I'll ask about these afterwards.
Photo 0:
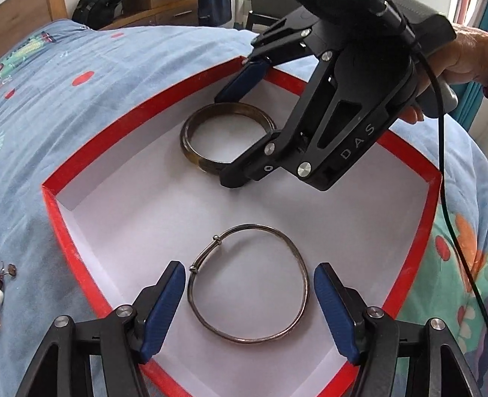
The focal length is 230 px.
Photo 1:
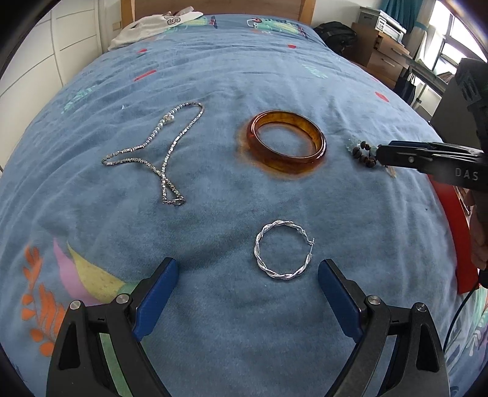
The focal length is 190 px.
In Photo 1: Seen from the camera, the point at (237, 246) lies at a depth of 11.4 centimeters.
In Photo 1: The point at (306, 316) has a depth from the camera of 9.6 centimeters.
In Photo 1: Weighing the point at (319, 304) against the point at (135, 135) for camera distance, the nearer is the point at (319, 304).
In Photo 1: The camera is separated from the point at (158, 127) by 15.5 centimeters.
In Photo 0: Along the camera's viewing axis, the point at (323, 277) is 10.0 centimeters out.
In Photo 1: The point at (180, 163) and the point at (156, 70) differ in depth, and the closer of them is the point at (180, 163).
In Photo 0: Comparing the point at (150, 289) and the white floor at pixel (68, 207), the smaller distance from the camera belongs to the point at (150, 289).
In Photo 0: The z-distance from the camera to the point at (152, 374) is 7.0 centimeters.
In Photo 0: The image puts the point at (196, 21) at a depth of 134.6 centimeters.
